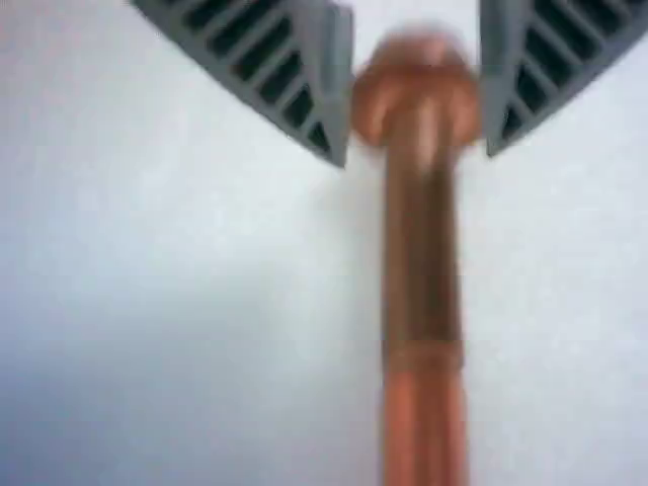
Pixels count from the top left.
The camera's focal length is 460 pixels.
Checking: how far is pixel (644, 55) from my camera right now? -> Maybe 0.119 m.
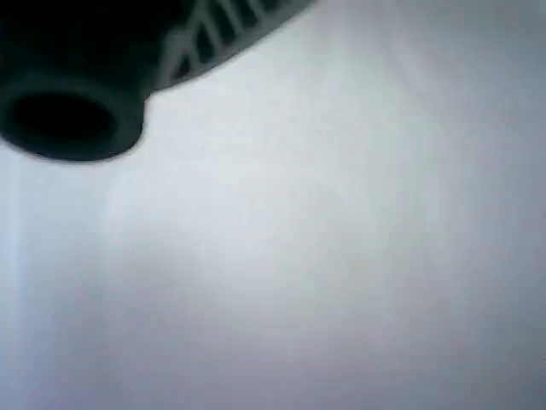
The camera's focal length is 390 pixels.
Checking: how far is pixel (305, 204) from my camera right now? -> Maybe 0.184 m.
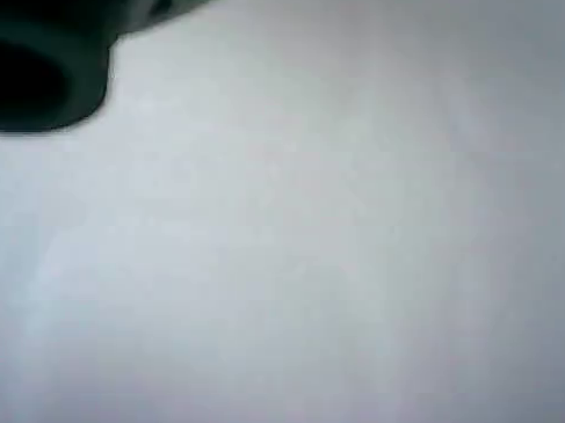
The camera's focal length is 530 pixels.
Checking: how far is pixel (305, 68) from my camera right now? -> Maybe 0.178 m.
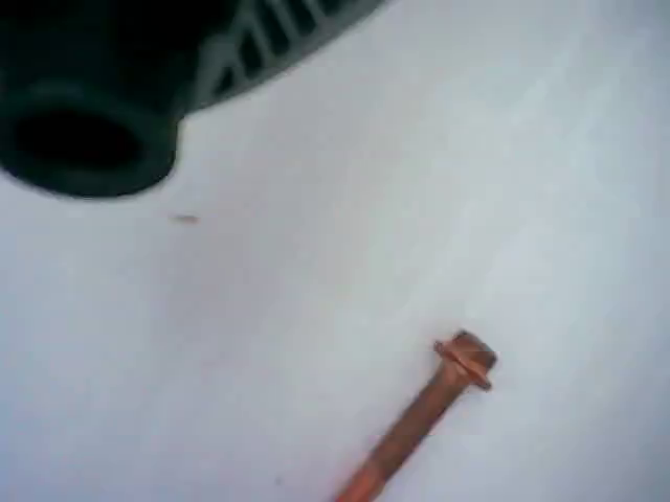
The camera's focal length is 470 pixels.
Checking: how far is pixel (154, 468) from my camera right now? -> Maybe 0.264 m.
